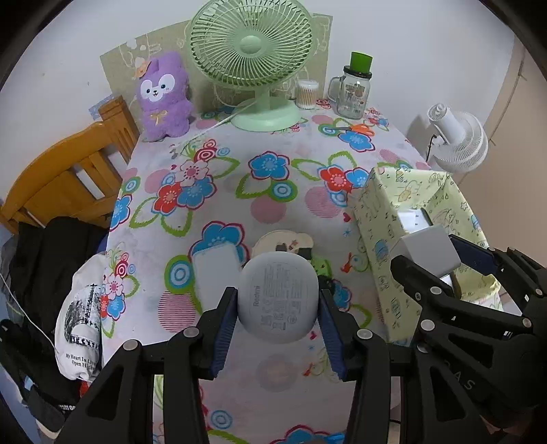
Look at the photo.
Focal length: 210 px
Determine whether the white rounded earbud case seen at 278,297 is wider than 2 centimeters. Write 1 for yes and 0 for no. 1
Estimate, in the real 3D scene, the distance from the charger seen at 427,251 to the white rounded earbud case seen at 278,297. In centimetres, please. Roughly is fine. Tell me briefly. Best guess: 11 centimeters.
How far does the charger seen at 427,251 lie from the point of view of this shot? In centimetres, please. Roughly is fine. Tell me briefly. Looks like 12 centimeters.
Depth estimate for the white rounded earbud case seen at 278,297, please. In centimetres, please. Roughly is fine. Tell me briefly. Looks like 11 centimeters.
